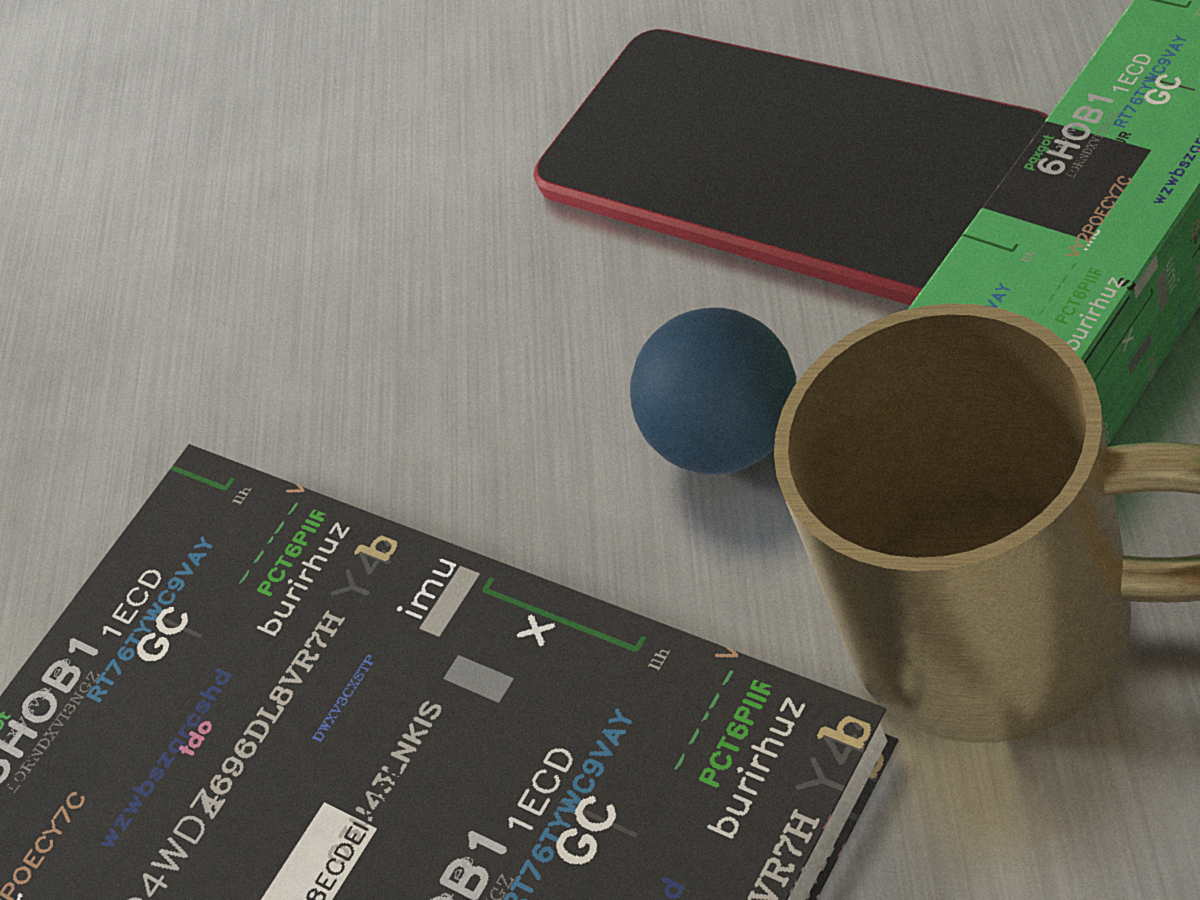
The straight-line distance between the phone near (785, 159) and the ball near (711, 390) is 0.109 m.
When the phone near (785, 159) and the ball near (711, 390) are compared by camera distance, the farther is the phone.
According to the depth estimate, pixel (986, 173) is 0.491 m from the camera.
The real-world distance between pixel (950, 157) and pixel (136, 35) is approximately 0.330 m.
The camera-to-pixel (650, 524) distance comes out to 0.468 m.
